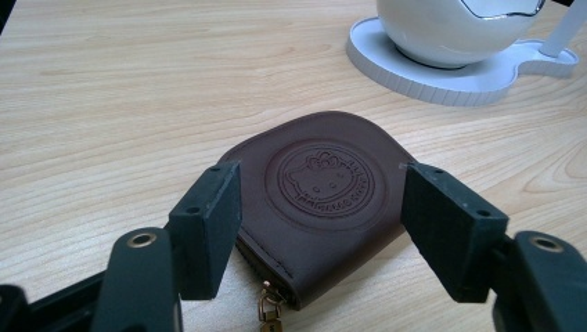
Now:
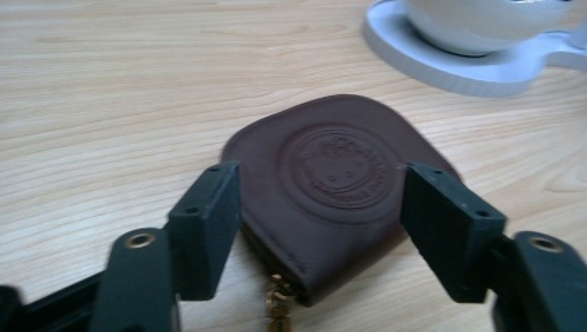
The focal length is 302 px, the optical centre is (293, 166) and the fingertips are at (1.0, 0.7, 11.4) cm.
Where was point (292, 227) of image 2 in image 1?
[280, 236]
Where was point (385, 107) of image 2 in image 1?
[367, 121]
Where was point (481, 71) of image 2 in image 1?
[459, 82]
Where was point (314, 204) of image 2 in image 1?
[300, 214]
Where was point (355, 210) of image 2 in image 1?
[338, 219]
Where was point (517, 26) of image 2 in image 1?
[489, 40]
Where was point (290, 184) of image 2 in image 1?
[277, 197]
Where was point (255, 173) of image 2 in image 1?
[245, 187]
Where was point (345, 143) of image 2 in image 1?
[328, 156]
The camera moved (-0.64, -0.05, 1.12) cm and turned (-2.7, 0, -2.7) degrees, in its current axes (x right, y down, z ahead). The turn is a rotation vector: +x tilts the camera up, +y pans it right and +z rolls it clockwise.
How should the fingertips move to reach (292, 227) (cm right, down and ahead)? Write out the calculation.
Same point in image 1: (280, 236)
Lens distortion: small
Corrected for the turn = (280, 236) rotated by (2.7, 0, 2.7) degrees = (277, 220)
Parallax in x = 277 − 292 = -15 px
Pixels from centre = 277 − 293 = -16 px
Depth = (focal length × move right − pixels from centre × move ahead) ÷ parallax = (302 × (-0.64) − (-16) × 1.12) ÷ (-15) = (-193.28 − (-17.92)) ÷ (-15) = -175.36 ÷ (-15) = 11.7 cm
Right of the camera = (x − centre x) × depth ÷ focal length = (292 − 293) × 11.7 ÷ 302 = 0.0 cm
Down from the camera = (y − centre y) × depth ÷ focal length = (227 − 166) × 11.7 ÷ 302 = 2.4 cm
Offset = (right, down, depth) − fingertips = (0.0, 2.4, 11.7) − (1.0, 0.7, 11.4) = (-1.0, 1.7, 0.3) cm
Would closing now pinch that exact spot? maybe
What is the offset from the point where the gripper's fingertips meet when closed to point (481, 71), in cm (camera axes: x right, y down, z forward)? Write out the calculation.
Same point in image 1: (459, 82)
Lens distortion: small
Corrected for the turn = (459, 82) rotated by (2.7, 0, 2.7) degrees = (465, 75)
Parallax in x = 465 − 481 = -16 px
Pixels from centre = 465 − 293 = 172 px
Depth = (focal length × move right − pixels from centre × move ahead) ÷ parallax = (302 × (-0.64) − 172 × 1.12) ÷ (-16) = (-193.28 − 192.64) ÷ (-16) = -385.92 ÷ (-16) = 24.1 cm
Right of the camera ≈ 15.1 cm
Down from the camera ≈ -7.7 cm
Offset = (right, down, depth) − fingertips = (15.1, -7.7, 24.1) − (1.0, 0.7, 11.4) = (14.1, -8.4, 12.7) cm
Would closing now pinch that exact spot? no
